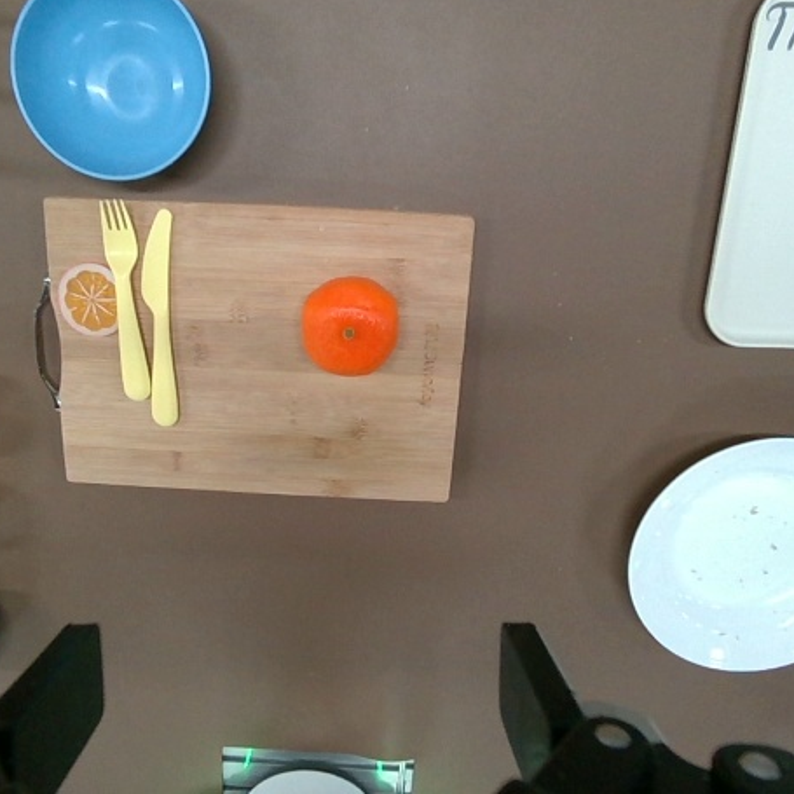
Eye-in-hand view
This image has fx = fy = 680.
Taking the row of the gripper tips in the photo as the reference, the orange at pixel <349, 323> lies above it.
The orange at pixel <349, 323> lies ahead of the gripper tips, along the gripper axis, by 0.318 m.
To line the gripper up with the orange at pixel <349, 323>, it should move 0.013 m to the right and 0.076 m up.
